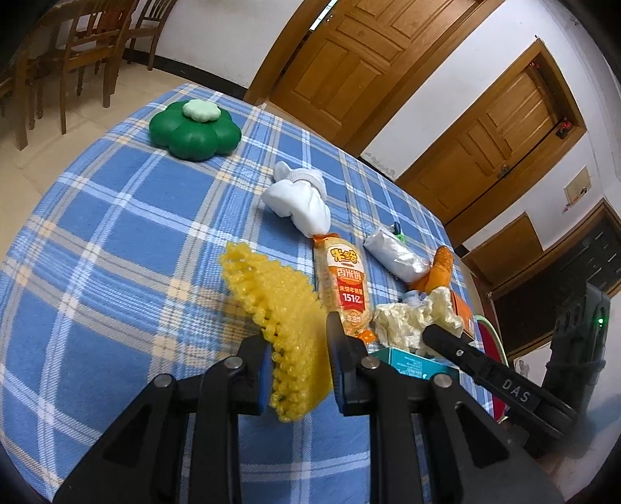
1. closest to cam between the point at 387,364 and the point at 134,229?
the point at 387,364
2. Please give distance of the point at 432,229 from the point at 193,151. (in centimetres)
41.4 cm
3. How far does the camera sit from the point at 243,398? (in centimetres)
6.1 cm
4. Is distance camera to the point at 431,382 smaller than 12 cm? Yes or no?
yes
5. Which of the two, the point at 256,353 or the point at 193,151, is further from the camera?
the point at 193,151
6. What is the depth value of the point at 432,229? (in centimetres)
41.2 cm
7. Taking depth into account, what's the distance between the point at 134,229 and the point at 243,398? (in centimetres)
13.3 cm
